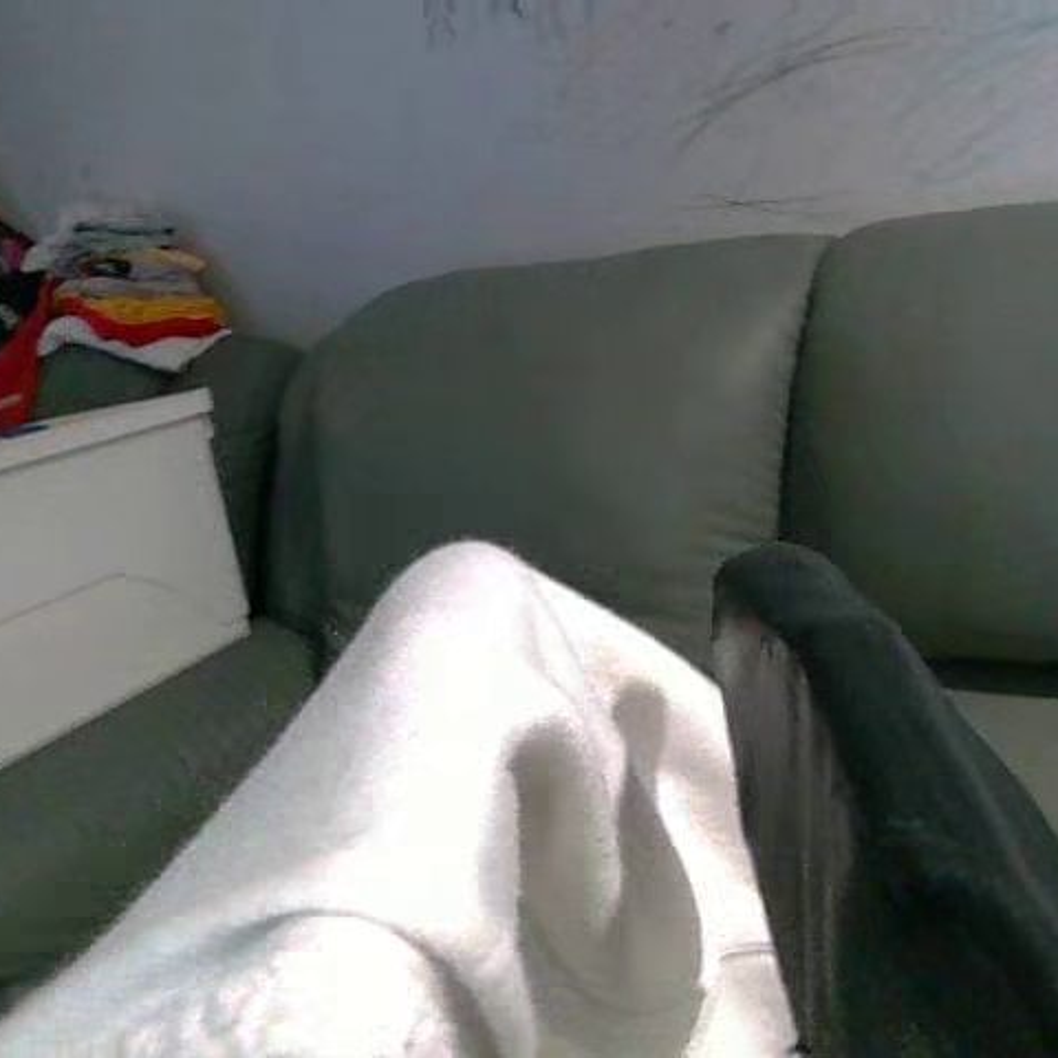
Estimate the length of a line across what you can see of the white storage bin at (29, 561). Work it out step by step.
Actual size ≈ 28.5 cm
Edge pixels: (5, 439), (65, 733)
Size in the image = √((65 − 5)² + (733 − 439)²) = 300 px
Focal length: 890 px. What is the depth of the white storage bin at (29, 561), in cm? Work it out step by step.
Distance = focal length × actual size ÷ size in the image = 890 × 28.5 ÷ 300 = 84.5 cm
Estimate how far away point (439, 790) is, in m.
0.066
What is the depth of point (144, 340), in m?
1.191
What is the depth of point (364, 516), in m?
0.876
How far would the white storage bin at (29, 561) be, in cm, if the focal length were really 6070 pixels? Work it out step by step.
Distance = focal length × actual size ÷ size in the image = 6070 × 28.5 ÷ 300 = 576.6 cm
